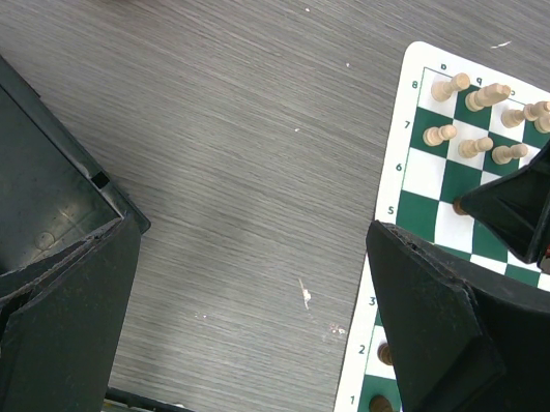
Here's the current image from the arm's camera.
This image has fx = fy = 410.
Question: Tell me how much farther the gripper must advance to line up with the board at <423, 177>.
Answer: ~5.3 in.

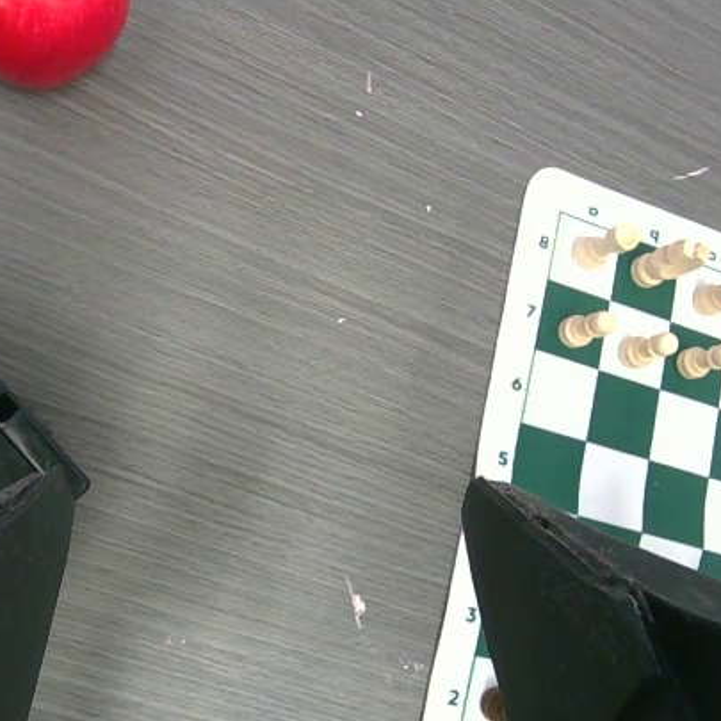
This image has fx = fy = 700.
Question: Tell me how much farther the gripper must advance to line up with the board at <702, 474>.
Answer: ~4.6 in.

